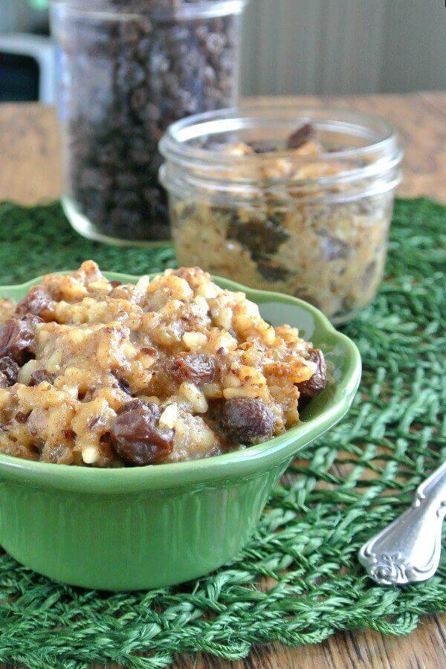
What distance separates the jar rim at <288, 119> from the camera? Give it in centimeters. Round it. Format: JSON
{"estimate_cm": 51}

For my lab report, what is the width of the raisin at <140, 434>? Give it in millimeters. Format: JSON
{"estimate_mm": 12}

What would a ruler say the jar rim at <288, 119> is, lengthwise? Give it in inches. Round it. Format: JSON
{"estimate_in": 3}

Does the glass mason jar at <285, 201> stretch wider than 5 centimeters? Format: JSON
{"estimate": true}

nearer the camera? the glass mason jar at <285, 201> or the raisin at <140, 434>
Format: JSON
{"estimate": "raisin"}

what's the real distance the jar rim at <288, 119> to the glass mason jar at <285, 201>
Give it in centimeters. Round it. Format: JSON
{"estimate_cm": 8}

